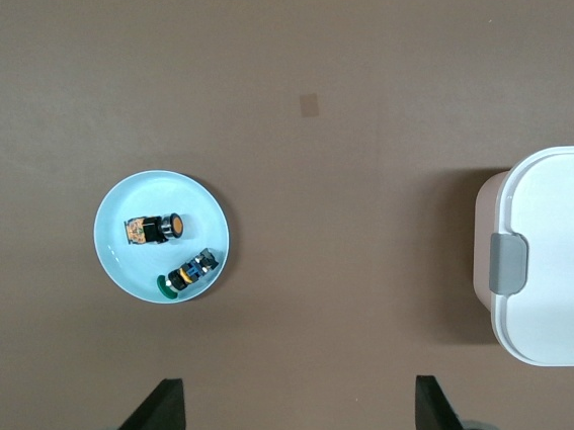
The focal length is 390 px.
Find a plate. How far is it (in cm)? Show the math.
Position in the image: (117, 262)
Edge pixels: (93, 237), (229, 237)
Apparent size = 229 − 93 = 136 px
True size ≈ 18.8 cm
Depth = focal length × true size / apparent size = 390 × 18.8 / 136 = 53.9 cm
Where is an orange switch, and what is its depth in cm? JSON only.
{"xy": [154, 229], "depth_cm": 52.0}
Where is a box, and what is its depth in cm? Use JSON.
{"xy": [566, 252], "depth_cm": 41.5}
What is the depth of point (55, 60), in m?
0.522
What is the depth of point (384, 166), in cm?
54.1
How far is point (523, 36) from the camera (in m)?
0.518
